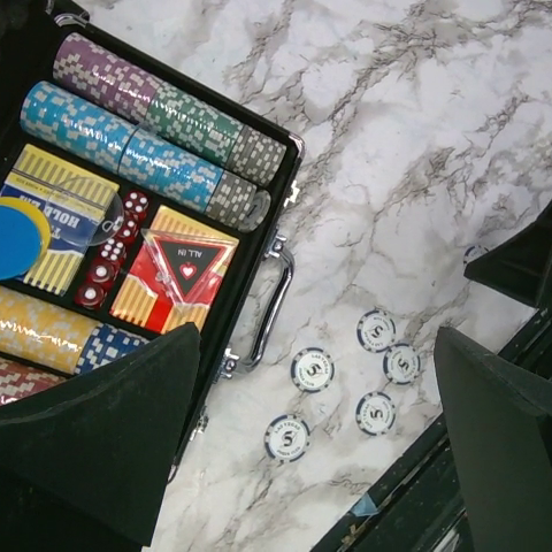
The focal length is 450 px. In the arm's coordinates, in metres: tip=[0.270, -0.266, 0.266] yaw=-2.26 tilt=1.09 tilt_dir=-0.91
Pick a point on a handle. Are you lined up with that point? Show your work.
Handle: pixel (234, 365)
Spot straight below the gripper: (219, 350)
Offset right in the image ~ 0.013 m
Offset up in the image ~ -0.011 m
Image right, in the arm's axes = (cos(yaw), sin(yaw)) = (cos(-2.26), sin(-2.26)) = (-0.636, -0.772)
Image up, in the arm's axes = (-sin(yaw), cos(yaw)) = (0.772, -0.636)
Move = offset right * image right + offset up * image up = 0.013 * (-0.636, -0.772) + (-0.011) * (0.772, -0.636) = (-0.017, -0.003) m
Target = tip + move = (0.270, -0.266) + (-0.017, -0.003) = (0.253, -0.269) m
Distance to move = sqrt((-0.017)**2 + (-0.003)**2) = 0.017 m
Lined up (within 0.02 m)? 0.017 < 0.02, so yes
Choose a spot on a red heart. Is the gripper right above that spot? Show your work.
Red heart: pixel (188, 269)
Spot straight below the gripper: (219, 350)
Offset right in the image ~ -0.026 m
Offset up in the image ~ 0.060 m
Image right, in the arm's axes = (cos(yaw), sin(yaw)) = (cos(-2.26), sin(-2.26)) = (-0.636, -0.772)
Image up, in the arm's axes = (-sin(yaw), cos(yaw)) = (0.772, -0.636)
Move = offset right * image right + offset up * image up = -0.026 * (-0.636, -0.772) + 0.060 * (0.772, -0.636) = (0.063, -0.018) m
Target = tip + move = (0.270, -0.266) + (0.063, -0.018) = (0.333, -0.284) m
Distance to move = sqrt(0.063**2 + (-0.018)**2) = 0.066 m
Lined up (within 0.02 m)? 0.066 >= 0.02, so no
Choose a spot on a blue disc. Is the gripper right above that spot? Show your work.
Blue disc: pixel (1, 236)
Spot straight below the gripper: (219, 350)
Offset right in the image ~ -0.146 m
Offset up in the image ~ 0.073 m
Image right, in the arm's axes = (cos(yaw), sin(yaw)) = (cos(-2.26), sin(-2.26)) = (-0.636, -0.772)
Image up, in the arm's axes = (-sin(yaw), cos(yaw)) = (0.772, -0.636)
Move = offset right * image right + offset up * image up = -0.146 * (-0.636, -0.772) + 0.073 * (0.772, -0.636) = (0.149, 0.066) m
Target = tip + move = (0.270, -0.266) + (0.149, 0.066) = (0.419, -0.200) m
Distance to move = sqrt(0.149**2 + 0.066**2) = 0.163 m
Lined up (within 0.02 m)? 0.163 >= 0.02, so no
